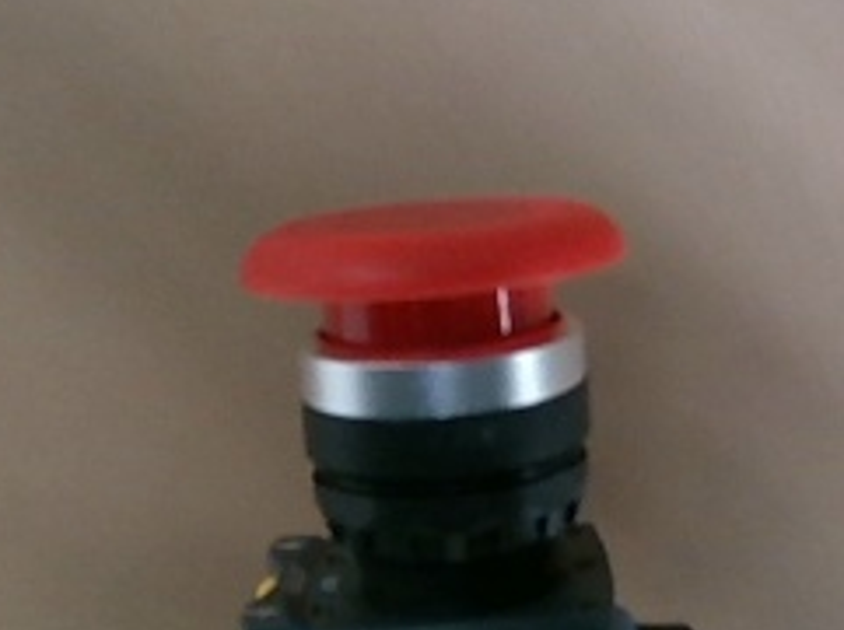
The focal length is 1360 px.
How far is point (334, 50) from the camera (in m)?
0.232
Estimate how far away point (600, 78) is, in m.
0.233
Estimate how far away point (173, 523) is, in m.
0.242
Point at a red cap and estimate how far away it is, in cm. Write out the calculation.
Position in the image: (453, 274)
Edge pixels: (250, 290), (603, 268)
Span in pixels = √((603 − 250)² + (290 − 268)²) = 354 px
Real span ≈ 3.7 cm
Distance from the camera = focal length × real span ÷ span in pixels = 1360 × 3.7 ÷ 354 = 14.2 cm
